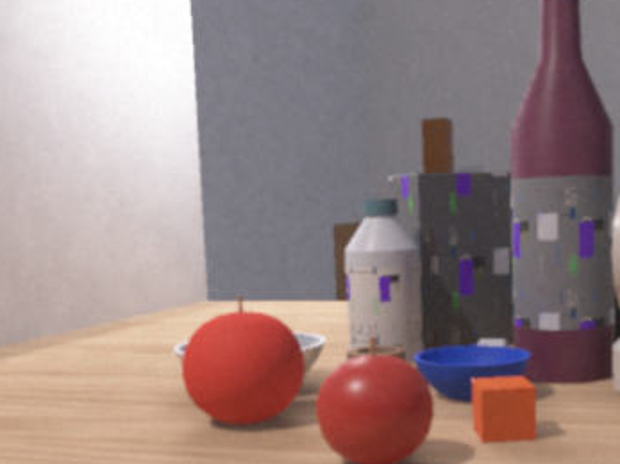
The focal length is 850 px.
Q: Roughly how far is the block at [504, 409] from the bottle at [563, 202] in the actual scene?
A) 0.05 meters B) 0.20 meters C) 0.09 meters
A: B
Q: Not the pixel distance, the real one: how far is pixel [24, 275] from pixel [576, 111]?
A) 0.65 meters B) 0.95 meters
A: A
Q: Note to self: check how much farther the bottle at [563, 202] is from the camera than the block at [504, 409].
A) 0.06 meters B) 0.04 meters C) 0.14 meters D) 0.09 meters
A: C
